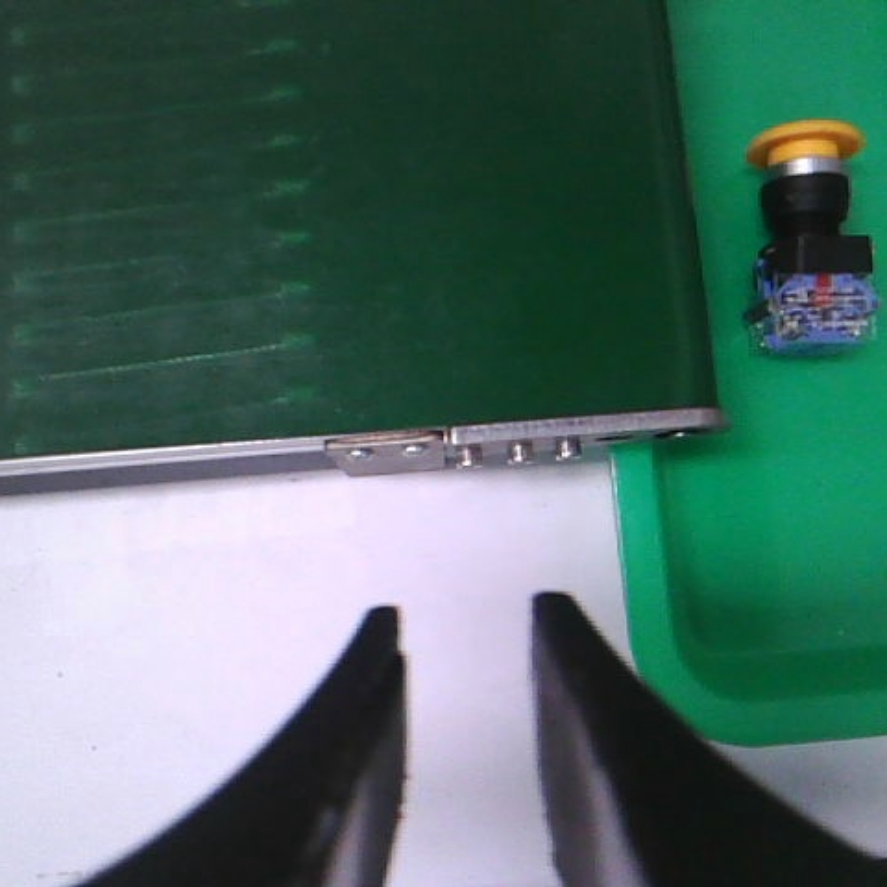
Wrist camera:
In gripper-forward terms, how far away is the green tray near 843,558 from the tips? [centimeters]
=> Moving straight along its axis, the tool tip reaches the level of the green tray near 843,558 after 18.0 centimeters.
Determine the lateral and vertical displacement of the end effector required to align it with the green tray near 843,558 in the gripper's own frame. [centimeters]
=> The in-plane displacement from the gripper axis to the green tray near 843,558 amounts to 12.6 centimeters right and 8.3 centimeters down.
